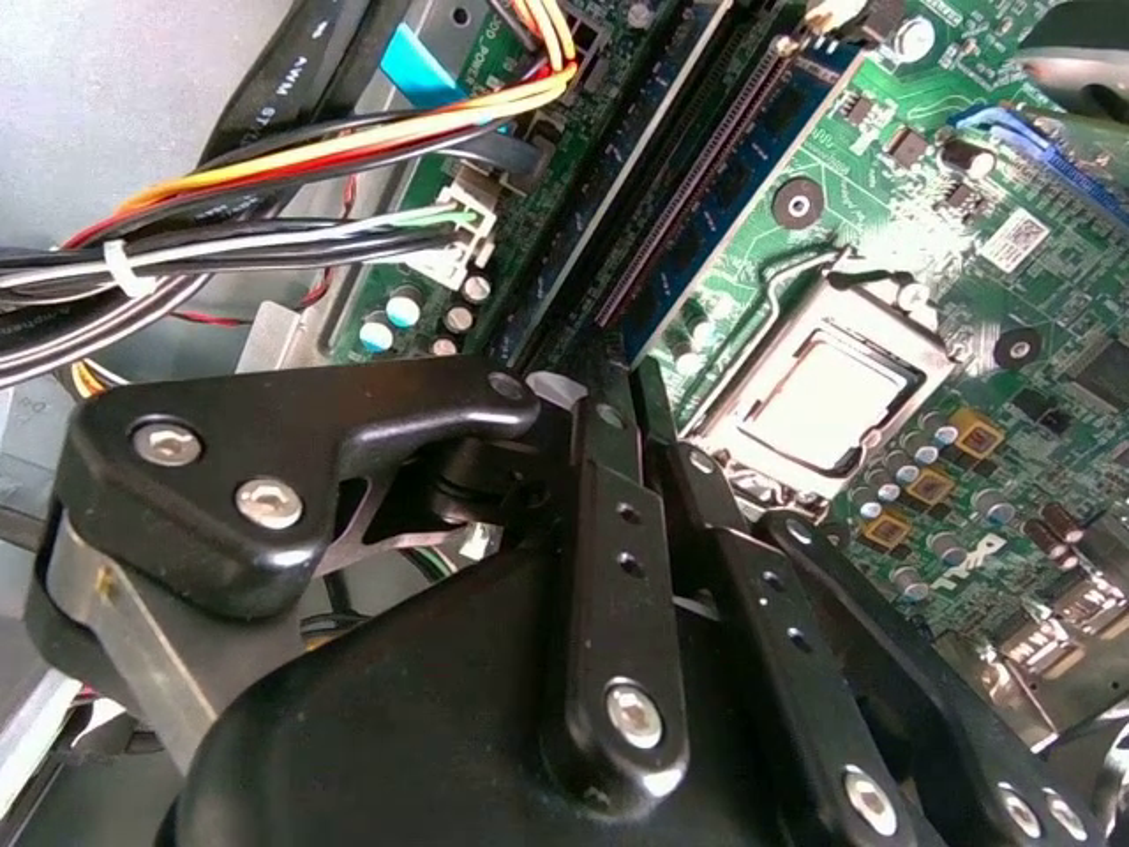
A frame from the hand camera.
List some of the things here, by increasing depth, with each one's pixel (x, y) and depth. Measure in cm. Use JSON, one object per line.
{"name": "white cable tie", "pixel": [117, 262], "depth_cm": 10.7}
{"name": "multicolored wire bundle", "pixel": [136, 267], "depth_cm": 10.8}
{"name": "green motherboard", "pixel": [614, 53], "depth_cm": 13.9}
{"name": "white plastic connector", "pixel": [470, 189], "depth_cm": 14.3}
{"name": "green motherboard", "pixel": [1027, 279], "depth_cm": 17.1}

